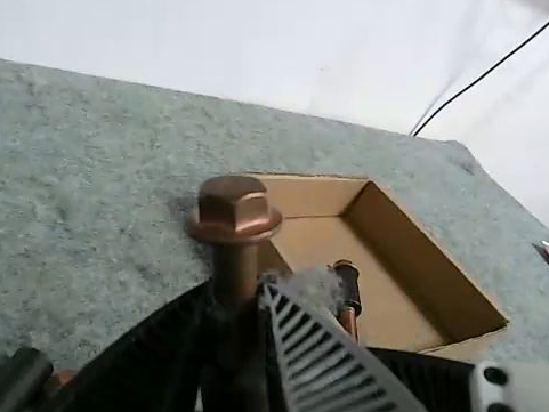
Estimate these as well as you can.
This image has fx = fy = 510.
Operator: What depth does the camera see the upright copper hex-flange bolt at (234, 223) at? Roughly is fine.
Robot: roughly 4 in
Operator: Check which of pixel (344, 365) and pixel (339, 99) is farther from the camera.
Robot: pixel (339, 99)
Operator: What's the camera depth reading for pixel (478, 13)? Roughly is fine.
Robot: roughly 24 in
